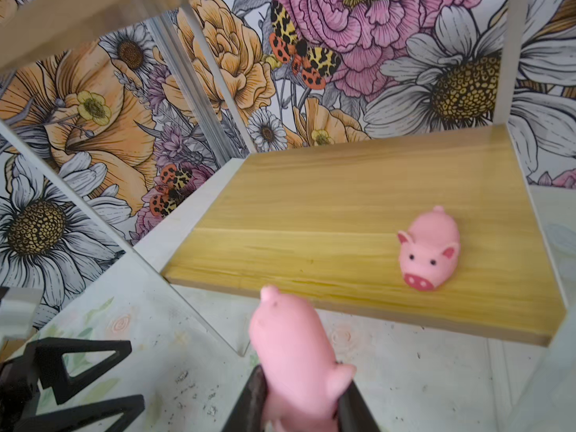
> Give me the range from the camera to point column 146, row 340.
~41.8 centimetres
> Give me the range from the camera to point column 217, row 363.
~34.9 centimetres
> Give me the range from the camera to point column 413, row 260.
~14.7 centimetres
> Give me the range from the camera to point column 54, row 102.
~54.6 centimetres
> Give me the range from the camera to point column 315, row 355.
~8.0 centimetres
> Give me the range from the camera to point column 303, row 369.
~7.8 centimetres
> What's the depth to point column 556, row 52?
~30.7 centimetres
